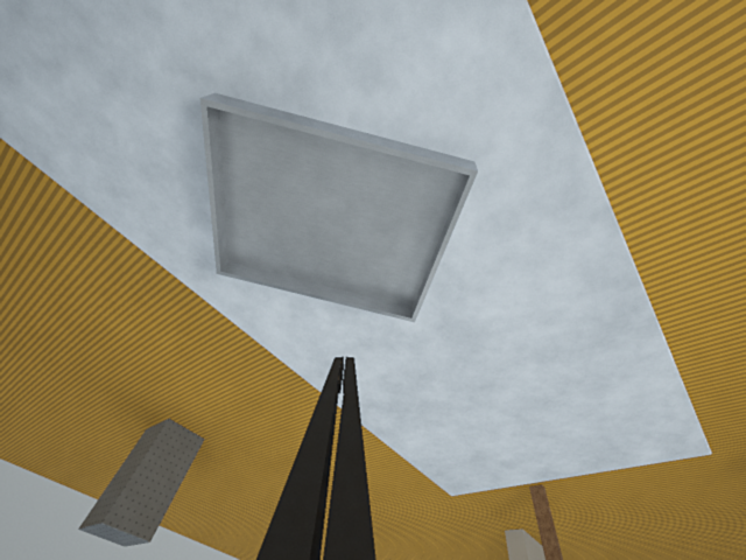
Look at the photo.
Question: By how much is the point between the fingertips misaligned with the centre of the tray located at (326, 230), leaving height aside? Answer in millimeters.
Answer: 113 mm

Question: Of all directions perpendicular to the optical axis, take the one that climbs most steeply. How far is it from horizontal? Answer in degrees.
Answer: 38 deg

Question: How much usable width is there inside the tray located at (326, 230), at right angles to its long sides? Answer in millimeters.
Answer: 206 mm

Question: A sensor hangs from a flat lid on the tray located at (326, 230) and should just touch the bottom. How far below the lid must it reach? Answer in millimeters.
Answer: 23 mm

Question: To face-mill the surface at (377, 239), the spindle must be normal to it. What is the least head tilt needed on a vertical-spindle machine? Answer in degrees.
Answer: 0 deg

